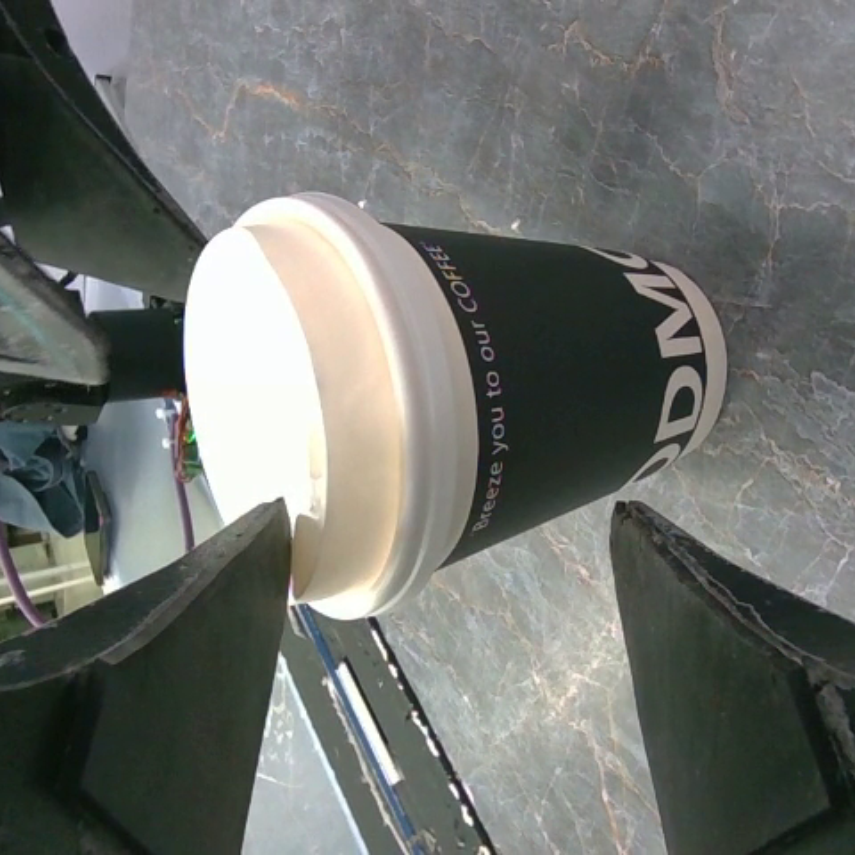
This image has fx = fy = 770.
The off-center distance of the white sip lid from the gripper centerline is 19mm to the left.
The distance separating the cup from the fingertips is 35mm.
